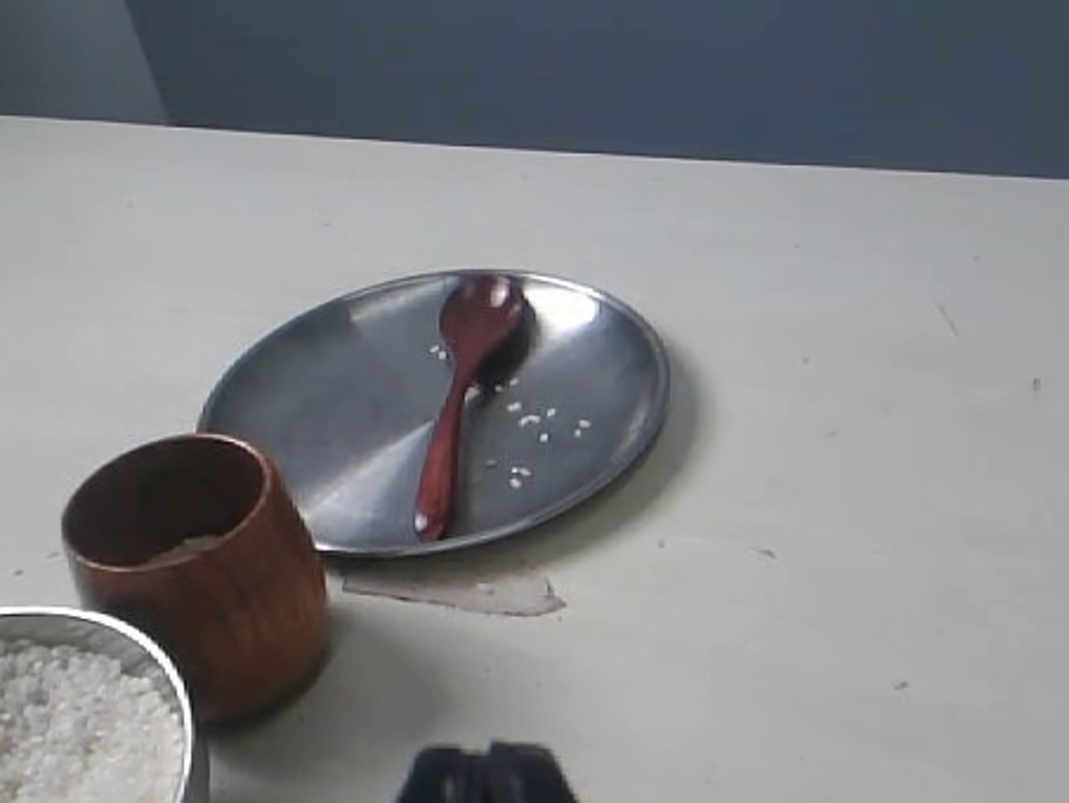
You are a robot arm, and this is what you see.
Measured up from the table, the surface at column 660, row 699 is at 0.0 centimeters.
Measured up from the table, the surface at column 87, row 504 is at 7.4 centimeters.
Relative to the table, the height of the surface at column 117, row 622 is 6.5 centimeters.
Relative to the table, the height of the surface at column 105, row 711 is 4.7 centimeters.
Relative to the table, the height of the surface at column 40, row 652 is 5.4 centimeters.
